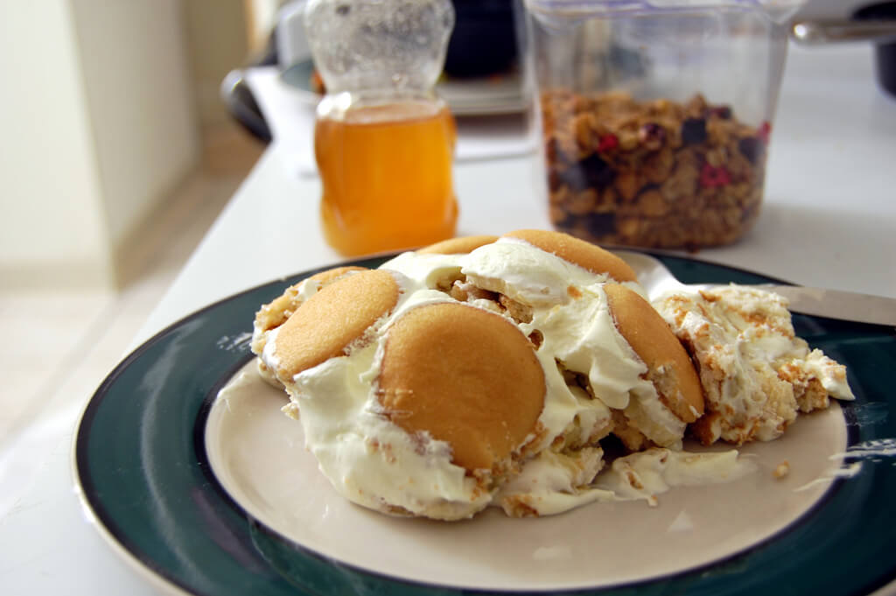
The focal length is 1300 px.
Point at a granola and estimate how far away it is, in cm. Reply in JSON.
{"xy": [650, 170], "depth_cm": 51.0}
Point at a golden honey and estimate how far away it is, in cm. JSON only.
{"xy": [386, 176], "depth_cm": 52.1}
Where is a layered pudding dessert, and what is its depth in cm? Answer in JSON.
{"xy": [529, 378], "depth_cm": 35.4}
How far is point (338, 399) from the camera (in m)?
0.354
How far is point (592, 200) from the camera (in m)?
0.522
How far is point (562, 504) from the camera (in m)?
0.346
